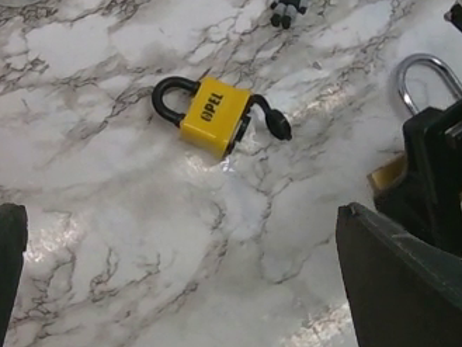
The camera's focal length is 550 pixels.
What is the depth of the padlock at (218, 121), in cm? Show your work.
Actual size ≈ 4.5 cm
Opposite edges: (205, 148), (235, 87)
Apparent size = √((235 - 205)² + (148 - 87)²) = 68 px
Depth = focal length · actual size / apparent size = 550 · 4.5 / 68 = 36.4 cm
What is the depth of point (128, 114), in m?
0.38
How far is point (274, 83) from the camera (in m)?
0.41
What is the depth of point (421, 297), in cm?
9.3
